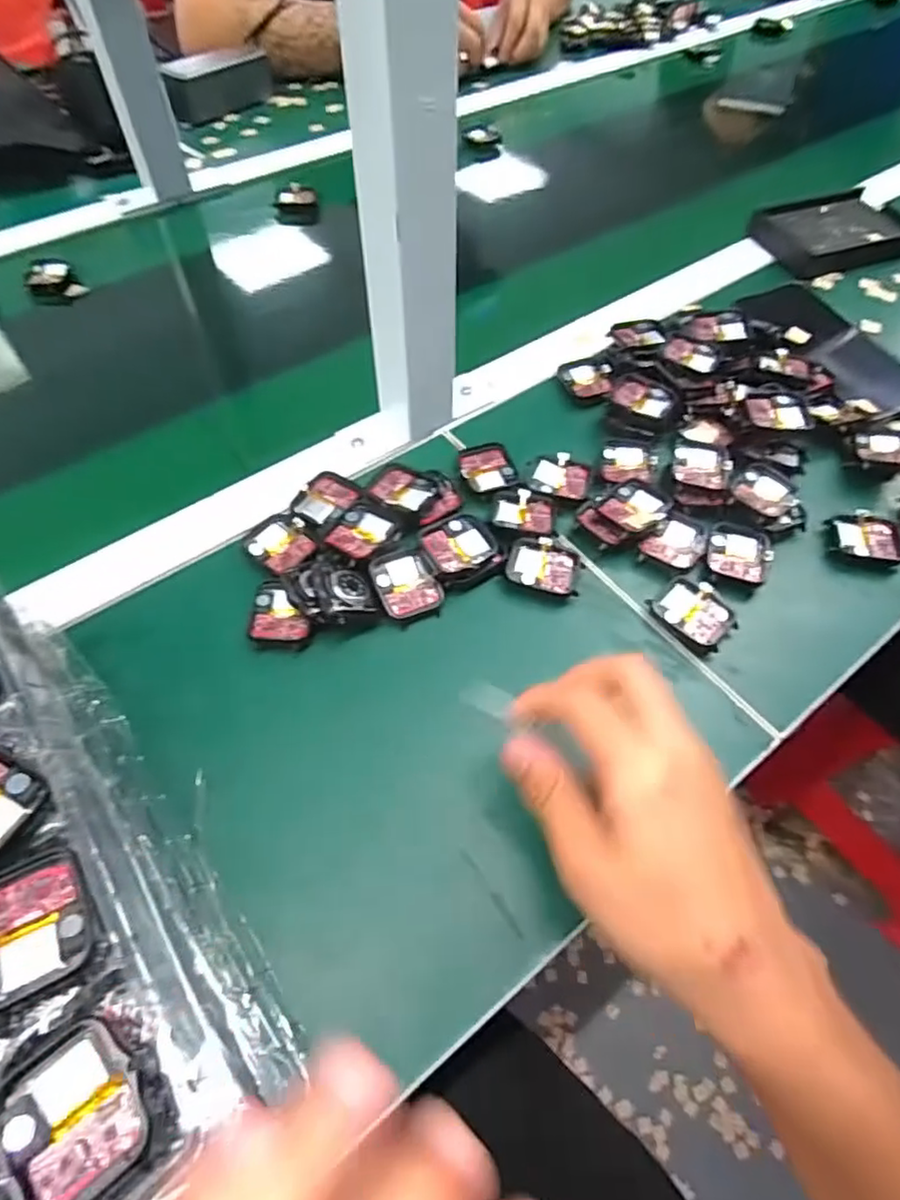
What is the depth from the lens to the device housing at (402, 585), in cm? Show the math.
Opposite edges: (393, 551), (421, 619)
Physical size across the view ≈ 4.4 cm
Size in the image = √((421 - 393)² + (619 - 551)²) = 74 px
Focal length ≈ 630 px
Distance from the camera = focal length × physical size / size in the image = 630 × 4.4 / 74 = 37.5 cm
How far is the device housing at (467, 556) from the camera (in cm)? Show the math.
Opposite edges: (445, 519), (480, 583)
Physical size across the view ≈ 4.5 cm
Size in the image = √((480 - 445)² + (583 - 519)²) = 73 px
Distance from the camera = focal length × physical size / size in the image = 630 × 4.5 / 73 = 38.8 cm
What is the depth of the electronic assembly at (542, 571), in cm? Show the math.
Opposite edges: (504, 568), (579, 568)
Physical size across the view ≈ 4.6 cm
Size in the image = 579 - 504 = 75 px
Distance from the camera = focal length × physical size / size in the image = 630 × 4.6 / 75 = 38.6 cm
